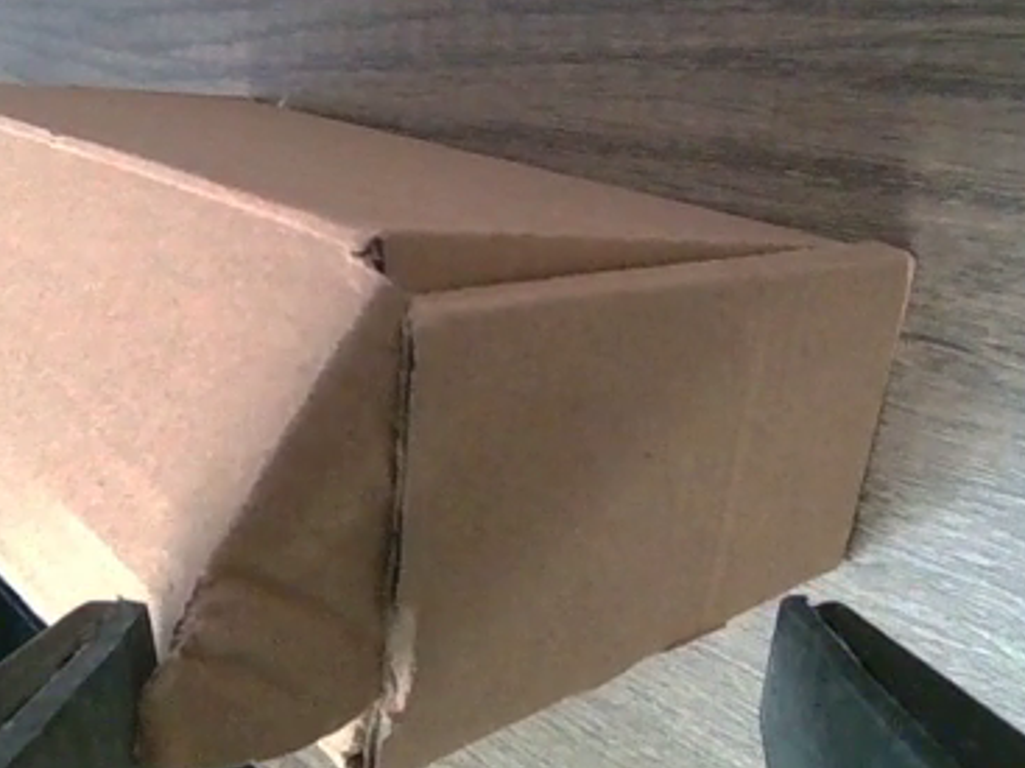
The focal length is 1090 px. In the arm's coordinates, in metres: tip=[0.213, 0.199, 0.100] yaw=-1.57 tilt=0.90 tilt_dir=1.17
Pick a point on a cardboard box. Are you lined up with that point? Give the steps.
Cardboard box: at (431, 431)
Spot straight below the gripper: (955, 462)
Gap right in the picture ≈ -0.007 m
Gap up in the picture ≈ 0.019 m
Picture right, in the arm's axes = (cos(yaw), sin(yaw)) = (cos(-1.57), sin(-1.57)) = (0.001, -1.000)
Picture up, in the arm's axes = (-sin(yaw), cos(yaw)) = (1.000, 0.001)
Move = gap right * picture right + gap up * picture up = -0.007 * (0.001, -1.000) + 0.019 * (1.000, 0.001) = (0.019, 0.007) m
New position = tip + move = (0.213, 0.199) + (0.019, 0.007) = (0.232, 0.206) m
Distance to move = sqrt(0.019^2 + 0.007^2) = 0.02025 m
Lined up (within 0.02 m)? 0.02025 >= 0.02, so no
